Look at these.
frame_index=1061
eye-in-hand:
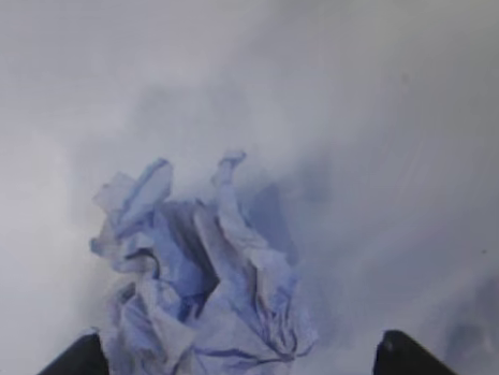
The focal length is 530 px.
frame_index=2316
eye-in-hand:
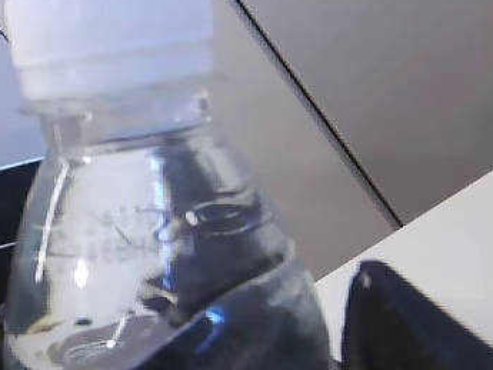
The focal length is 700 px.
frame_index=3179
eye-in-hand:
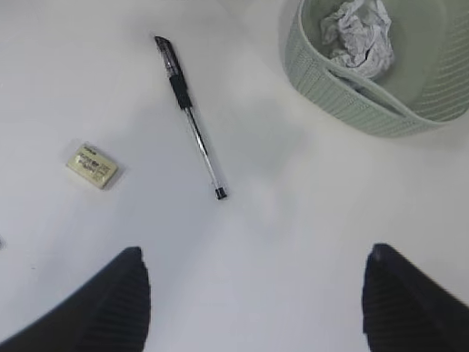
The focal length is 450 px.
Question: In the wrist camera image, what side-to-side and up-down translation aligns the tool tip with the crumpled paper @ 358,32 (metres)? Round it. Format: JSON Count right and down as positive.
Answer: {"right_m": 0.09, "down_m": -0.02}

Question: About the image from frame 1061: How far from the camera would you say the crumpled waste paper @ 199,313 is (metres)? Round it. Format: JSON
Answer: {"value_m": 0.12}

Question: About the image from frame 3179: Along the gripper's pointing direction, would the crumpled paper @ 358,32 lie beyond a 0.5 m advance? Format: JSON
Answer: {"value": false}

